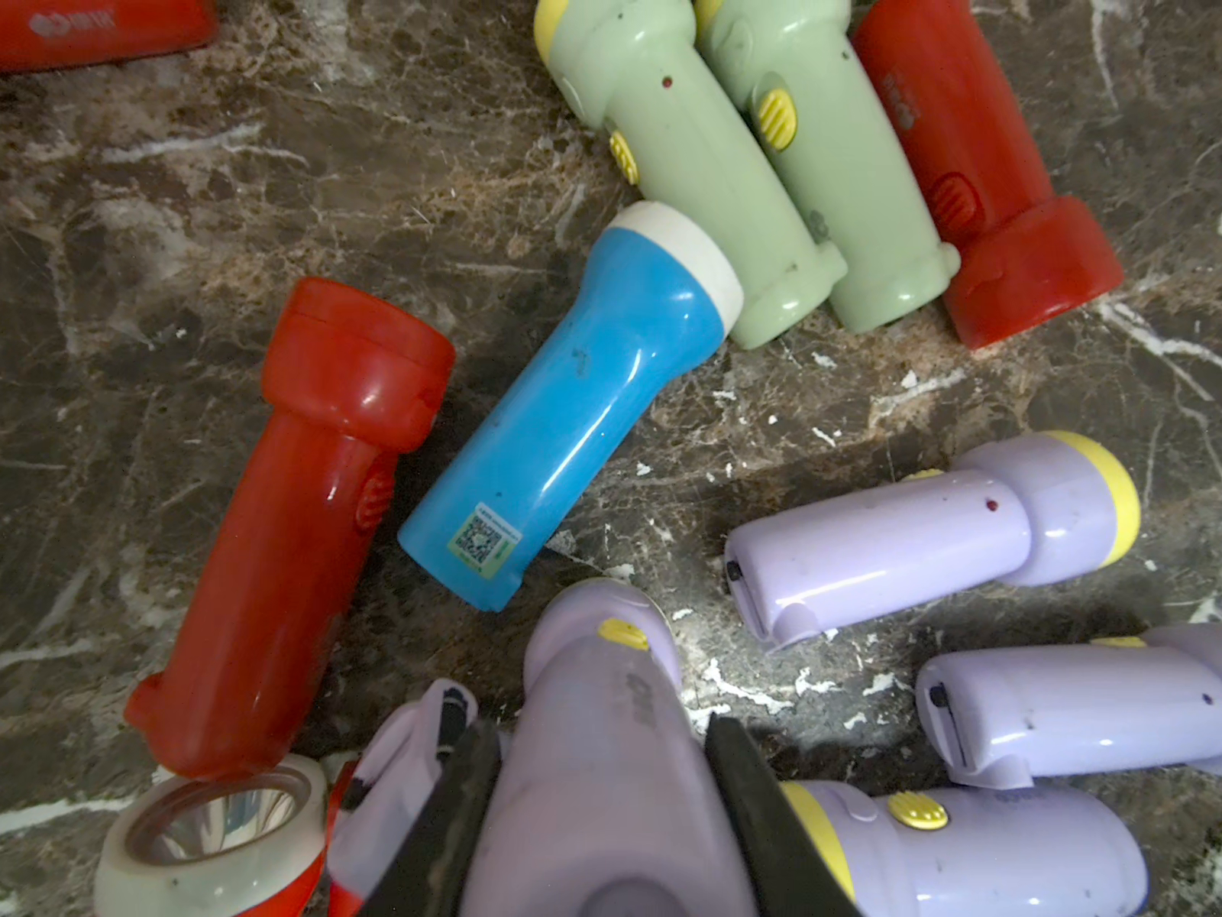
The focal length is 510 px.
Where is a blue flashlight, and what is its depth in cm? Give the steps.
Pixel: (658, 303)
Opposite edges: (454, 591), (701, 230)
Span in the image = √((701 - 454)² + (591 - 230)²) = 437 px
True span ≈ 11.3 cm
Depth = focal length · true span / span in the image = 510 · 11.3 / 437 = 13.2 cm
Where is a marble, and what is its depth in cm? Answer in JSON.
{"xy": [108, 212], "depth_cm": 16.2}
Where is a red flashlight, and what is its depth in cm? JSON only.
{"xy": [357, 367], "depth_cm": 12.7}
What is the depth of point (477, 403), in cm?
17.4
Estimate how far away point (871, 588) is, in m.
0.151
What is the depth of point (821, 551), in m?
0.152
